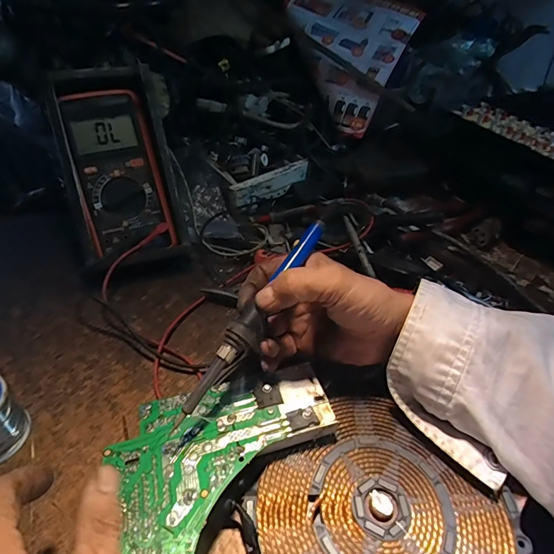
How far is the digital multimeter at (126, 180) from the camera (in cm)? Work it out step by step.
Edges: (91, 69), (136, 265)
Physical size ≈ 21.3 cm
Apparent size = √((136 − 91)² + (265 − 69)²) = 201 px
Focal length ≈ 400 px
Distance = focal length × physical size ÷ apparent size = 400 × 21.3 ÷ 201 = 42.4 cm
